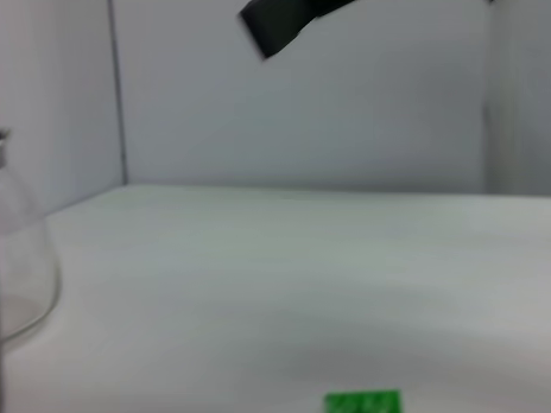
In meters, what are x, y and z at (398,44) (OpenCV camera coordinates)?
(0.119, -0.159, 0.722)

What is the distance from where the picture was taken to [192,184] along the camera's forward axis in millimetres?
820

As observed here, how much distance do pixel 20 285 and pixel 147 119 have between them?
40.2 centimetres

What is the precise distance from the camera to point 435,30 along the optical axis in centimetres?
71.1

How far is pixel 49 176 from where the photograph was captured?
0.71 meters

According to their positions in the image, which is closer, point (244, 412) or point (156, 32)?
point (244, 412)

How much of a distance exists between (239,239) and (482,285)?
206 millimetres

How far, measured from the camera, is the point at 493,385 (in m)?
0.35

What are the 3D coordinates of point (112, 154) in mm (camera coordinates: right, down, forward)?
(-184, -59, 807)

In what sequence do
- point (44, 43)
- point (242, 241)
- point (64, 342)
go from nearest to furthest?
point (64, 342) < point (242, 241) < point (44, 43)

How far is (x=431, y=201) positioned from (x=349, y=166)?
0.10m

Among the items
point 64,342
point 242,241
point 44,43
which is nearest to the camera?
point 64,342

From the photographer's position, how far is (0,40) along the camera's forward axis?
0.63 meters

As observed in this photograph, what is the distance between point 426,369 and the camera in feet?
1.20

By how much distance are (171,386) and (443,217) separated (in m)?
0.35

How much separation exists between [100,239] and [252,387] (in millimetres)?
307

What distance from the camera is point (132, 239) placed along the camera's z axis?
613 millimetres

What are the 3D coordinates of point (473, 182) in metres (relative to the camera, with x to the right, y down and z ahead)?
(0.196, -0.024, 0.741)

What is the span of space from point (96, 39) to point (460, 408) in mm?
581

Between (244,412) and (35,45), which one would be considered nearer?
(244,412)

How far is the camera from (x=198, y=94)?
78.9 cm

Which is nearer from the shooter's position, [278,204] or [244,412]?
[244,412]

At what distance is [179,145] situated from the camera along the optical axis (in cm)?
81.1
